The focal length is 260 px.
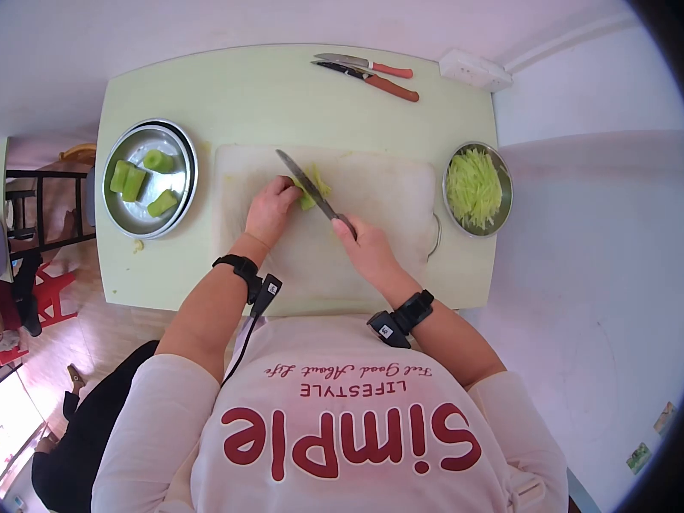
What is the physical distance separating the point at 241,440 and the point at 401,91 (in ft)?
1.991

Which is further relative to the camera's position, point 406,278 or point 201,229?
point 201,229

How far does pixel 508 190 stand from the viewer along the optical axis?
1.703 feet

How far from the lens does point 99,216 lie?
0.417m

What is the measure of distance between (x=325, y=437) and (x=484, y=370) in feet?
0.752

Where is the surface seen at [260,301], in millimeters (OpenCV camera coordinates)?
(-122, 69, 380)

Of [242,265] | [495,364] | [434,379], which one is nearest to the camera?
[434,379]

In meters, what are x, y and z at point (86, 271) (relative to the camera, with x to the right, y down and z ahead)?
(-1.453, 0.106, 0.963)

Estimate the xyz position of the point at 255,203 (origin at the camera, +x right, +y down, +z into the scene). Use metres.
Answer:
(-0.141, -0.087, 0.406)

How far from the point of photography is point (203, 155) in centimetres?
43.7

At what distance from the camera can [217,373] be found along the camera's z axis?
247 millimetres

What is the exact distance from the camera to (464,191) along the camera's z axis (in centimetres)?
49.8

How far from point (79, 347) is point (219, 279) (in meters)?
1.869

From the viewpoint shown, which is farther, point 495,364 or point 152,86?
point 152,86

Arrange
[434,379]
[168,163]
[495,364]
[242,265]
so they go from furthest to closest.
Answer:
[168,163], [242,265], [495,364], [434,379]

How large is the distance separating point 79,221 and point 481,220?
1.652m

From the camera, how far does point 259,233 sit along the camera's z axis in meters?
0.413

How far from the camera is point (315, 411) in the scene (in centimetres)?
19.3

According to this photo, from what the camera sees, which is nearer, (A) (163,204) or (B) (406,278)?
(B) (406,278)

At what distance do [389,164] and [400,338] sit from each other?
322 mm

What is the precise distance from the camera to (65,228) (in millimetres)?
850

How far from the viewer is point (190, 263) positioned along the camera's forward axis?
0.467 metres

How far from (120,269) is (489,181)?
2.809 ft
